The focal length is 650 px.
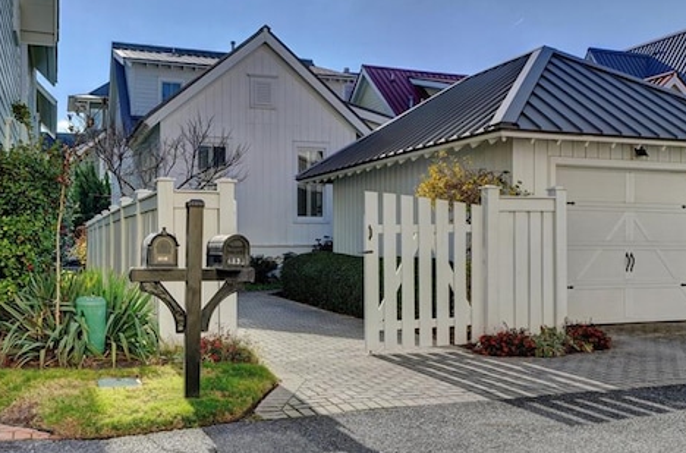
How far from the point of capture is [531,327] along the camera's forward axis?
7.89m

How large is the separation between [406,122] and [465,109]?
8.59 feet

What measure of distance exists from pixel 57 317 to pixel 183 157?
37.2ft

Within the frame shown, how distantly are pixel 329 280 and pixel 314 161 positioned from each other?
7449 mm

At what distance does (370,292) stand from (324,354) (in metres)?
0.90

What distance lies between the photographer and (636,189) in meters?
9.63

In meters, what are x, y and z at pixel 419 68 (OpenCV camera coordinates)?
(3.33, -6.87, 28.20)

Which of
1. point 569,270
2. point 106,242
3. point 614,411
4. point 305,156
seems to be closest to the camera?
point 614,411

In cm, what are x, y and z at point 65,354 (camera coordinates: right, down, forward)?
(-247, 113, 569)

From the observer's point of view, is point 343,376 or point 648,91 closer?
point 343,376

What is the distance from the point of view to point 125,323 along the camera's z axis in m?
6.24

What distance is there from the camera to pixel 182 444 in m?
4.09

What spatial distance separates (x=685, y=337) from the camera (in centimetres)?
856

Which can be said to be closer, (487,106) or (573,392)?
(573,392)

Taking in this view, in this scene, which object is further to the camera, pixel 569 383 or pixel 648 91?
pixel 648 91

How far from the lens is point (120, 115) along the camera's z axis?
21172 millimetres

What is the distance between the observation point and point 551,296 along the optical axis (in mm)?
8008

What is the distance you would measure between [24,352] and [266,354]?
263cm

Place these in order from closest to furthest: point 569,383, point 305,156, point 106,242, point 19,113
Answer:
point 569,383 → point 19,113 → point 106,242 → point 305,156

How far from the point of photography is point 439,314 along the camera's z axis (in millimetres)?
7619

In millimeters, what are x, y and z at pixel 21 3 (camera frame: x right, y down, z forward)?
(-6356, -4400, 12727)

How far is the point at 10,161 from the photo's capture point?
6.35m

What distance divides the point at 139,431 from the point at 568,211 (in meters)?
6.90
